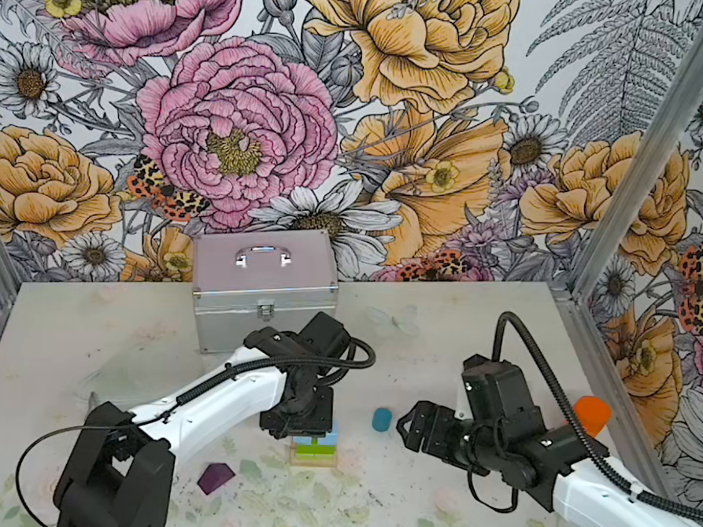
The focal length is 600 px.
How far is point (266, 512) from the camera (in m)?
0.925
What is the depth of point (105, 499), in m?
0.535
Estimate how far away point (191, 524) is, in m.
0.909
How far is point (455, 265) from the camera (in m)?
1.248
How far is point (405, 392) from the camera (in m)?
1.086
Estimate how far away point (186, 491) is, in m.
0.945
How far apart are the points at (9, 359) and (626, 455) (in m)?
1.104
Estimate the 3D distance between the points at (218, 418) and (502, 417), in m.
0.310
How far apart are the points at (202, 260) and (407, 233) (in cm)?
41.0
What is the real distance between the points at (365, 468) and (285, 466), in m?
0.131
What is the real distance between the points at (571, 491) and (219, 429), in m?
0.341
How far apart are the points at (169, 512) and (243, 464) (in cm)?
42.4
